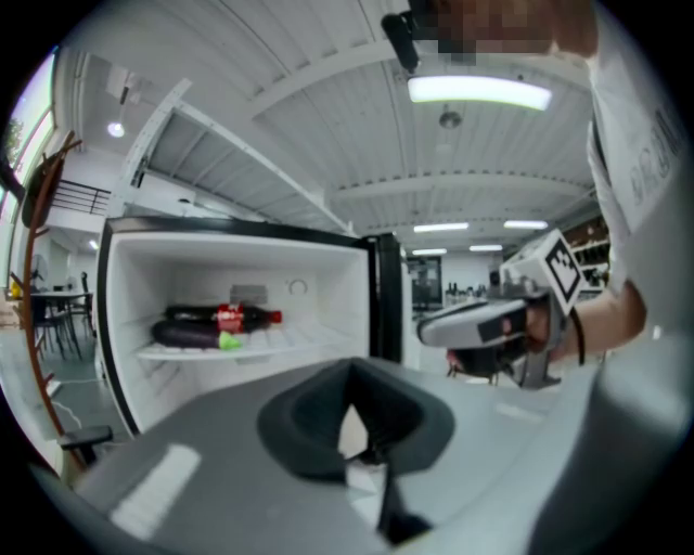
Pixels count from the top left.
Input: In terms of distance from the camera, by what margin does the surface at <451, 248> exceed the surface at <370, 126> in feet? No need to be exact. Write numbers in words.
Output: Eleven feet
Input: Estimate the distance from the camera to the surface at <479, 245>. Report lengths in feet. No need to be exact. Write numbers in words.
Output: Fifteen feet
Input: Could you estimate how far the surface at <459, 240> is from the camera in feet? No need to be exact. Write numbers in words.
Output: Fifteen feet
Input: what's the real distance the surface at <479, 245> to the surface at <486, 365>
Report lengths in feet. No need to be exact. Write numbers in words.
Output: Twenty feet
